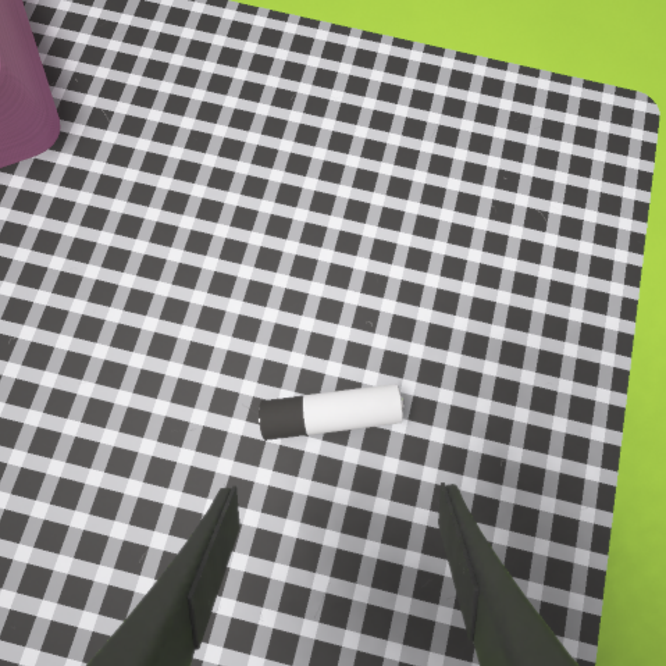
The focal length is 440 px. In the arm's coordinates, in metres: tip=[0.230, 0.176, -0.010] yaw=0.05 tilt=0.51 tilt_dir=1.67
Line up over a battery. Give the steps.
Battery: pixel (330, 412)
Where the gripper would land: (348, 477)
Error right in the image ≈ -0.006 m
Error up in the image ≈ 0.023 m
Image right, in the arm's axes = (cos(yaw), sin(yaw)) = (cos(0.05), sin(0.05)) = (0.999, 0.050)
Image up, in the arm's axes = (-sin(yaw), cos(yaw)) = (-0.050, 0.999)
Move = error right × image right + error up × image up = -0.006 × (0.999, 0.050) + 0.023 × (-0.050, 0.999) = (-0.007, 0.023) m
Goal = tip + move = (0.230, 0.176) + (-0.007, 0.023) = (0.223, 0.199) m
Length of the move = √((-0.007)² + 0.023²) = 0.024 m
Lined up already (within 0.02 m)? 0.024 ≥ 0.02, so no
